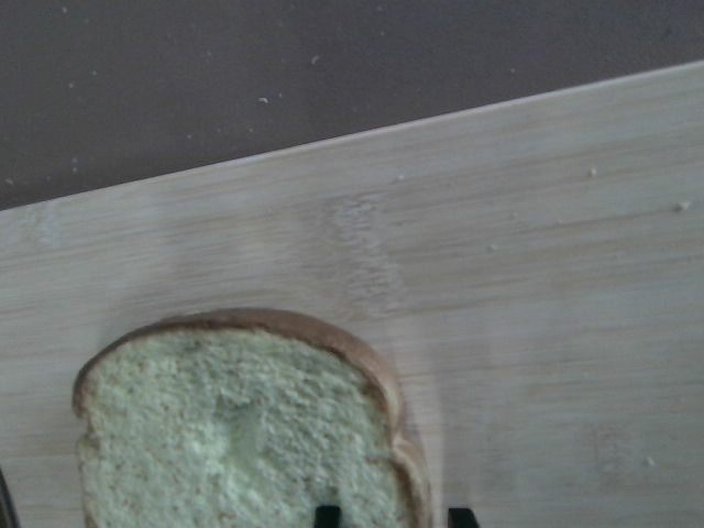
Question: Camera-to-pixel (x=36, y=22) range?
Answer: 183 millimeters

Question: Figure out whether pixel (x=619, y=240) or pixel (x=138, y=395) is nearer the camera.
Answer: pixel (x=619, y=240)

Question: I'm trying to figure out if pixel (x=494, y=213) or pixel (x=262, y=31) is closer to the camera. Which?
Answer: pixel (x=494, y=213)

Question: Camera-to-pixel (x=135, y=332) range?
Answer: 157 millimeters

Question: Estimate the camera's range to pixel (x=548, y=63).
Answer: 149 millimeters

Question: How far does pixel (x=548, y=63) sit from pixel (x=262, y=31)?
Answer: 90 millimeters

